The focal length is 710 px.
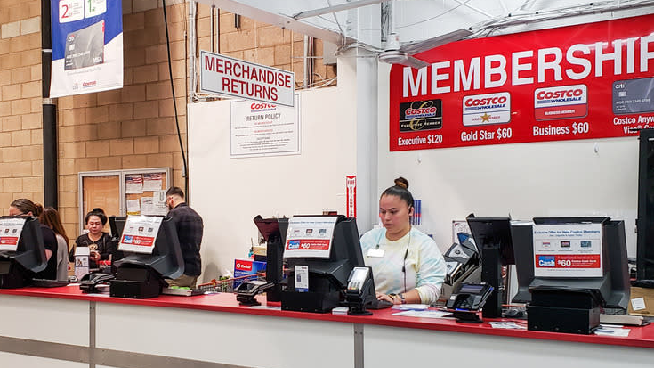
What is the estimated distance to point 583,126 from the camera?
5412mm

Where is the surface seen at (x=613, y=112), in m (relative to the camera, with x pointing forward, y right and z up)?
(5.29, 2.14, 0.53)

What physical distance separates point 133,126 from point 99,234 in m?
1.54

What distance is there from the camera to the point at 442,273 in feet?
13.3

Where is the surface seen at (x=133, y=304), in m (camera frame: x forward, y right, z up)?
(3.92, -1.07, -0.66)

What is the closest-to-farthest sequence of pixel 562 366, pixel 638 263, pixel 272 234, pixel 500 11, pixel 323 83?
1. pixel 562 366
2. pixel 272 234
3. pixel 638 263
4. pixel 500 11
5. pixel 323 83

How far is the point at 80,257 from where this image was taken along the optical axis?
6.17m

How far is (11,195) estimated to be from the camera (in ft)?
32.0

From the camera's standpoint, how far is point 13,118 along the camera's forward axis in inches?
380

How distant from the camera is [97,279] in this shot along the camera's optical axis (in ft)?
14.0

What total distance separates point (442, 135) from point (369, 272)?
9.51ft

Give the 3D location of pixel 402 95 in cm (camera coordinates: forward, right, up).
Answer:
(629, 67, 78)

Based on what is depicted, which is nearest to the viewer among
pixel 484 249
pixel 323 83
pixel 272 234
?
pixel 484 249

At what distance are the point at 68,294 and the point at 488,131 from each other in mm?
3455

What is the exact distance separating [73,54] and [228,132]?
1.68m

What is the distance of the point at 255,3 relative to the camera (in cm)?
530

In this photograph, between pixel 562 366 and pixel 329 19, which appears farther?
pixel 329 19

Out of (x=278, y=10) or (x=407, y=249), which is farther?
(x=278, y=10)

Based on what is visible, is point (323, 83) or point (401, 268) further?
point (323, 83)

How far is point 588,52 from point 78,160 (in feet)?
20.9

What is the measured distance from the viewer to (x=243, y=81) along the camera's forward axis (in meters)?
5.65

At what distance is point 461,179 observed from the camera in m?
5.95

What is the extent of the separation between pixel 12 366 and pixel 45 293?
1.79ft
